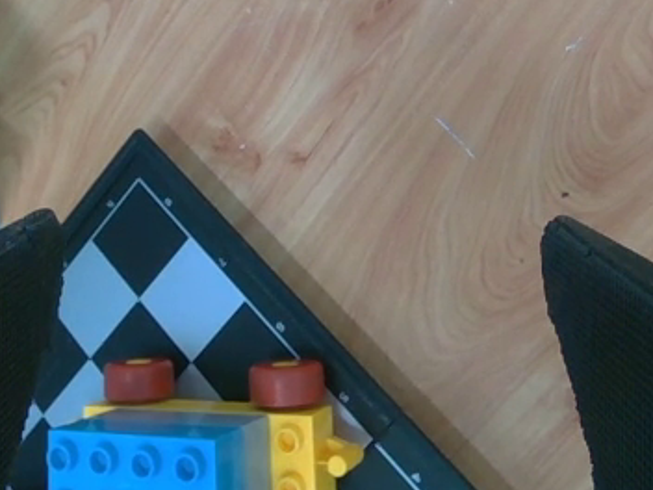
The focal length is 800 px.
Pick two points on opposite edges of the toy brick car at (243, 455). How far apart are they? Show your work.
Physical span ~ 10.5 cm
Edge pixels: (47, 453), (362, 457)
Span in pixels = sqrt((362 - 47)**2 + (457 - 453)**2) = 315 px
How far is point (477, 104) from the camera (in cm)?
30.6
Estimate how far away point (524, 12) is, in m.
0.303
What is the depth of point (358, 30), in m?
0.329
